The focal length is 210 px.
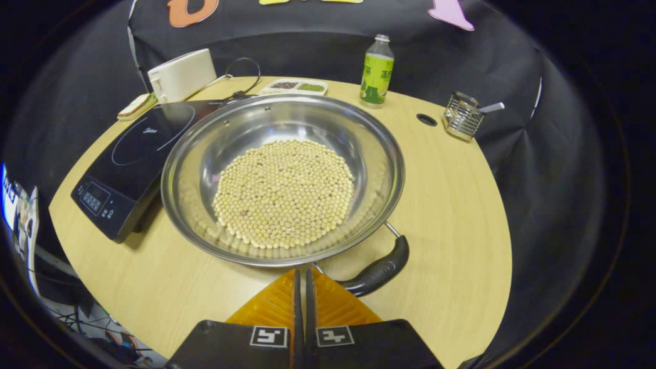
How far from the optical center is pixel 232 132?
268 mm

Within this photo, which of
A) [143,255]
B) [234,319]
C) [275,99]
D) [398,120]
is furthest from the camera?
[398,120]

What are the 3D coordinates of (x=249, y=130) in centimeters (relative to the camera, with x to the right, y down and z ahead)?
(-11.8, -9.6, 28.3)

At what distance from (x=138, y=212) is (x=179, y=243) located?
0.246 ft

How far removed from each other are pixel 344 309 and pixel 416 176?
0.266 m

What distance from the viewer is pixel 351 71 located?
1.934 ft

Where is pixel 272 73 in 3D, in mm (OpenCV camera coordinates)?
(-191, -482, 632)

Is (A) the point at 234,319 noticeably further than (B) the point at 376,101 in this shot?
No

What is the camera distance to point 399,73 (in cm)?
55.5

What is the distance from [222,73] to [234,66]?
6.4cm

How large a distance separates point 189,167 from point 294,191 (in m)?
0.143

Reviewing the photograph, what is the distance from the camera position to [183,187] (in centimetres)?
19.0

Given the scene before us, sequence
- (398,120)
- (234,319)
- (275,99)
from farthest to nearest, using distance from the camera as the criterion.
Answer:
(398,120), (275,99), (234,319)

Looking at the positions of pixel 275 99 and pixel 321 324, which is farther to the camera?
pixel 275 99

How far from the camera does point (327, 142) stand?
0.299 m

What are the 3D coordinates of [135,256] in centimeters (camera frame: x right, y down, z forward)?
(-26.2, 11.2, 16.2)

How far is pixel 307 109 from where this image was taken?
0.294 meters

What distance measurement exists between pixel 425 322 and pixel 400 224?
146 mm

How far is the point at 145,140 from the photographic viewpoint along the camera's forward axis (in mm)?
245

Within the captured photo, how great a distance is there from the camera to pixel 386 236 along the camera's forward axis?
0.761 ft

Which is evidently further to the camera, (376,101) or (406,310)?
(376,101)

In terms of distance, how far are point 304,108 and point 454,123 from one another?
0.346m

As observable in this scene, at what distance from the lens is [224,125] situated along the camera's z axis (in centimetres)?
25.5
